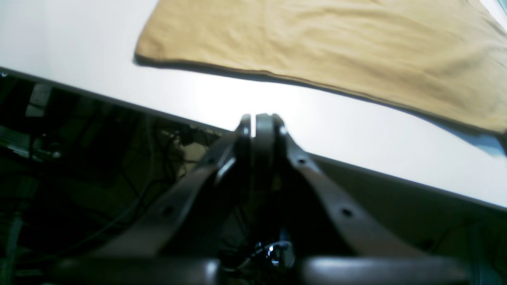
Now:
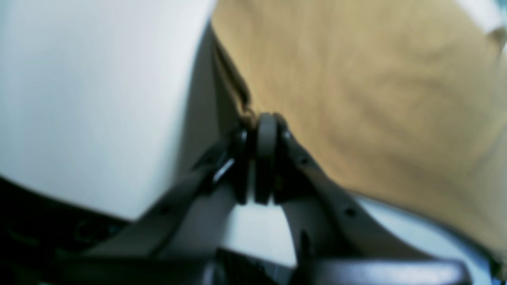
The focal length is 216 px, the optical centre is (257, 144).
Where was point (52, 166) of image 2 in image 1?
[77, 71]
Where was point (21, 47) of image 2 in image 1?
[59, 15]
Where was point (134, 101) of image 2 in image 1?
[127, 35]
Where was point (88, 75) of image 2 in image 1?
[98, 25]
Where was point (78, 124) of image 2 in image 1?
[93, 49]
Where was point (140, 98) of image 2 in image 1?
[131, 34]
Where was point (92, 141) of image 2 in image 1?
[101, 57]
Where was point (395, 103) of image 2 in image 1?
[341, 26]
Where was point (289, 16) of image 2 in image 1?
out of view
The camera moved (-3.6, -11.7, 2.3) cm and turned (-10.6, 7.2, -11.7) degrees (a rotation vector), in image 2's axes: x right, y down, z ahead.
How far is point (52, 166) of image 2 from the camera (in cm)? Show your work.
In image 1: (77, 71)
Lens distortion: small
With the camera's turn undone = (77, 71) rotated by (10.6, -7.2, 11.7) degrees = (29, -39)
Disparity in y = -39 − 166 = -205 px
Pixels from centre = -39 − 144 = -183 px
Depth = (focal length × move down − pixels from centre × move ahead) / disparity = (216 × (-11.7) − (-183) × 2.3) / (-205) = (-2527.2 − (-420.9)) / (-205) = -2106.3 / (-205) = 10.3 cm
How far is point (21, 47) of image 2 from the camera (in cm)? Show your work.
In image 1: (59, 15)
Lens distortion: too large to triangulate
Depth ≈ 10.2 cm
